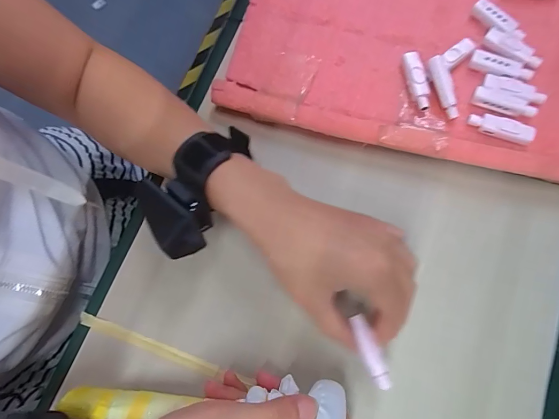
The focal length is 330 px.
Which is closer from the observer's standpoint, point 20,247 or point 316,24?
point 20,247

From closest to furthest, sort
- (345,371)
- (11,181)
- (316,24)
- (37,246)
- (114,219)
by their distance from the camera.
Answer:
(11,181), (345,371), (37,246), (316,24), (114,219)

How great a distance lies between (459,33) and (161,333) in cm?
39.5

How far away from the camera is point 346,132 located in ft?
0.957

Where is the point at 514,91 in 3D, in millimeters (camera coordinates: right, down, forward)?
(212, -107, 278)

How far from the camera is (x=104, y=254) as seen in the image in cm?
36.9

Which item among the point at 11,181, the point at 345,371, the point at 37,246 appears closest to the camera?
the point at 11,181

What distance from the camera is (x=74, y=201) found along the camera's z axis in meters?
0.243

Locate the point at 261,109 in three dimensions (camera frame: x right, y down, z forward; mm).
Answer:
(-14, -90, 307)

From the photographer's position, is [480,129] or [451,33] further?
[451,33]

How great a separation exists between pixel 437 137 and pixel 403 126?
3.1cm

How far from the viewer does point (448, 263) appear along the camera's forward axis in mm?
272

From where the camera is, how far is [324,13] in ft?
1.090

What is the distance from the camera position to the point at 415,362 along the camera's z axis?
25.8 centimetres

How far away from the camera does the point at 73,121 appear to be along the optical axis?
0.309 m

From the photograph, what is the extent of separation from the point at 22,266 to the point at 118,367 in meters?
0.108

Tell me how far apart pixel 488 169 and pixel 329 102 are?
0.158 meters

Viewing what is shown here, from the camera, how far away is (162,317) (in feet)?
0.980

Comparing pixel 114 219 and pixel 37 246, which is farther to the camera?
pixel 114 219

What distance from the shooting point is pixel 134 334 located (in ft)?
0.967

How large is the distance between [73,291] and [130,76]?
21.6 cm

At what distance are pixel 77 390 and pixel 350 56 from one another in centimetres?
37.1

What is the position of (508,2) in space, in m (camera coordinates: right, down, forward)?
(0.233, -0.210, 0.315)
